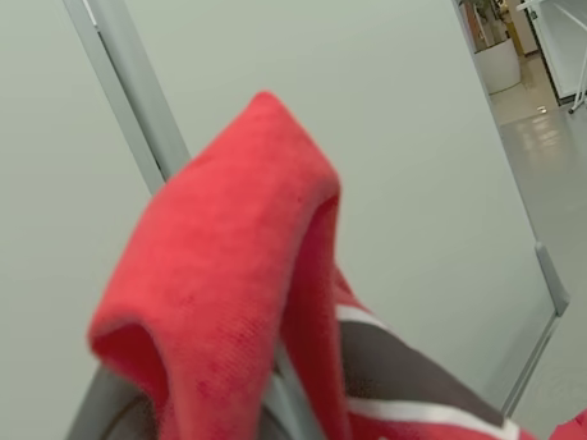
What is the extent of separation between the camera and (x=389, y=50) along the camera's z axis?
1.182 m

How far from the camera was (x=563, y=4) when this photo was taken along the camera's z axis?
3763 millimetres

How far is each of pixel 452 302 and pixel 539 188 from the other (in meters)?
1.815

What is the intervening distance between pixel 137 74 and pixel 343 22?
486 mm

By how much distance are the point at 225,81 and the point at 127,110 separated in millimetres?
176

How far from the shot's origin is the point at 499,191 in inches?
57.60

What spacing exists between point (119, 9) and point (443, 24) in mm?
889

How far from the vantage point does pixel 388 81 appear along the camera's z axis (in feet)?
3.774

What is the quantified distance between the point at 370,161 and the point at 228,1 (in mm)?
354

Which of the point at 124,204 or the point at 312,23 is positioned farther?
the point at 312,23

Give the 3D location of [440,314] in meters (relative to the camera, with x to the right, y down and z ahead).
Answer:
(0.248, 0.160, 1.117)

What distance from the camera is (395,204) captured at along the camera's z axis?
3.543 ft

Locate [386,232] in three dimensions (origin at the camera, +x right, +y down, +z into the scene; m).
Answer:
(0.147, 0.019, 1.039)

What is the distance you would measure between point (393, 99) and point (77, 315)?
0.763 meters

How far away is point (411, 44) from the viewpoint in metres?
1.256

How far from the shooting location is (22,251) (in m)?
0.528

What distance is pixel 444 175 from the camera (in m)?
1.255

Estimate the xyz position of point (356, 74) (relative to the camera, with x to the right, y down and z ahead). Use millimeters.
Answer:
(100, -240, 1066)

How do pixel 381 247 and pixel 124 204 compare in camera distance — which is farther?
pixel 381 247

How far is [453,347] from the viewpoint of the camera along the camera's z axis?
112.6 cm
